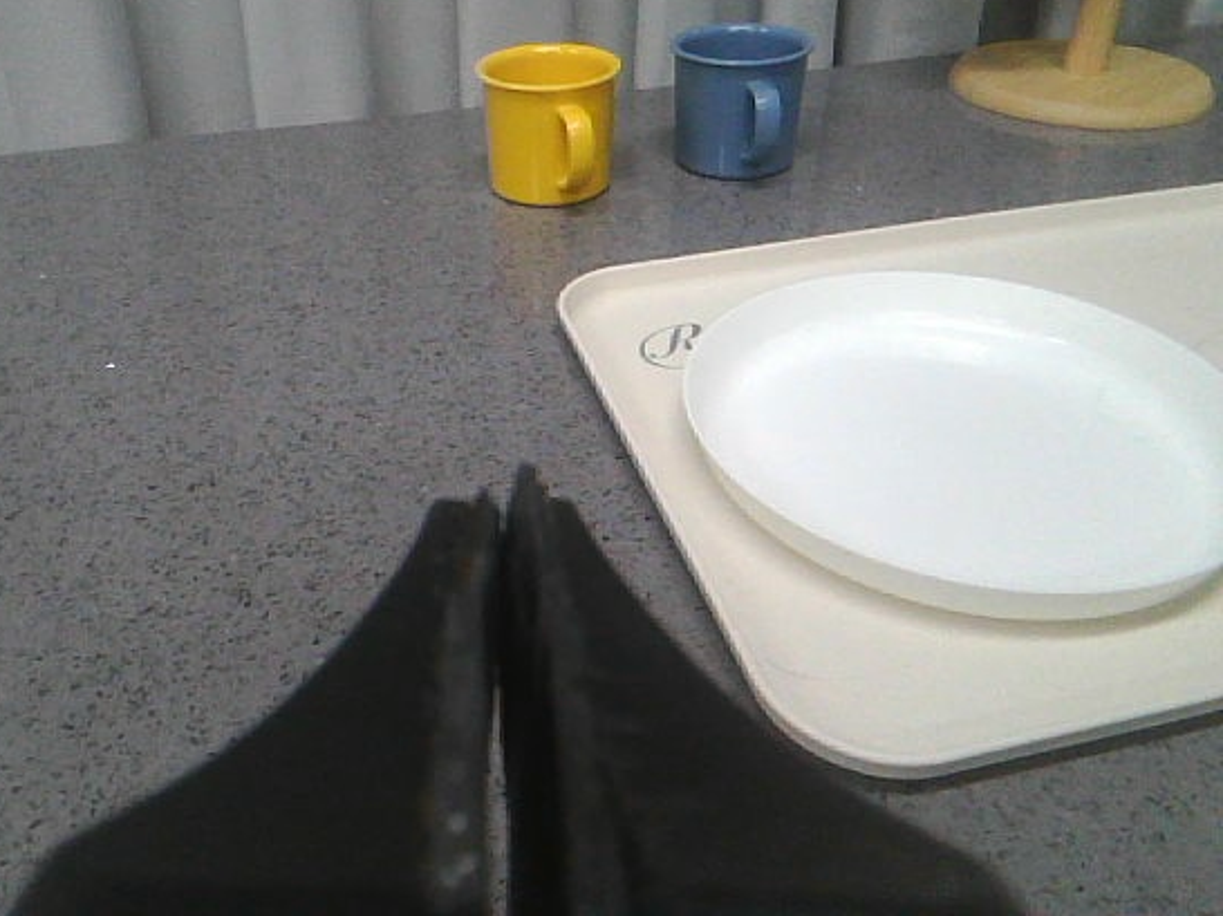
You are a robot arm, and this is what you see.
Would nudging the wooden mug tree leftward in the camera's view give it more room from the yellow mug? No
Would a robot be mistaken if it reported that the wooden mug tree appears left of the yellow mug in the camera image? Yes
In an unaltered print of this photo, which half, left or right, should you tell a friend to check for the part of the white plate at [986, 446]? Right
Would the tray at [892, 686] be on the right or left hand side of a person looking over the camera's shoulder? Right
